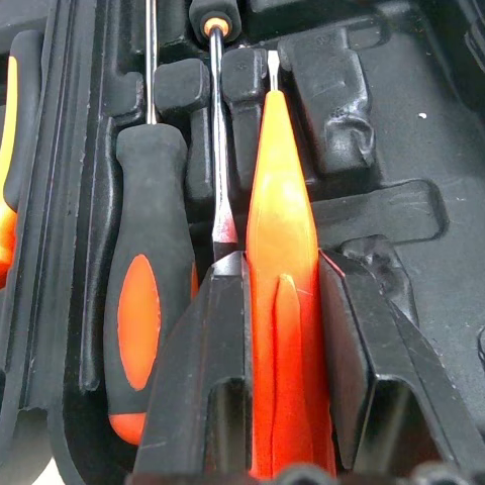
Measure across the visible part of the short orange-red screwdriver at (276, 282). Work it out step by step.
Actual size: about 1.5 cm
Endpoints: (251, 284), (318, 281)
Size in pixels = sqrt((318 - 251)^2 + (284 - 281)^2) = 67 px
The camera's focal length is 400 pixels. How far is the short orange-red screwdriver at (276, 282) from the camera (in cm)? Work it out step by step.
Depth = focal length * actual size / size in pixels = 400 * 1.5 / 67 = 9.0 cm
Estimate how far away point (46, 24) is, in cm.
14.2
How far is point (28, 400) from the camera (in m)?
0.096
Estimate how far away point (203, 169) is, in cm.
11.7
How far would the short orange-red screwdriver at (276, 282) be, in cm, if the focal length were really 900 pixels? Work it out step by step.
Depth = focal length * actual size / size in pixels = 900 * 1.5 / 67 = 20.1 cm
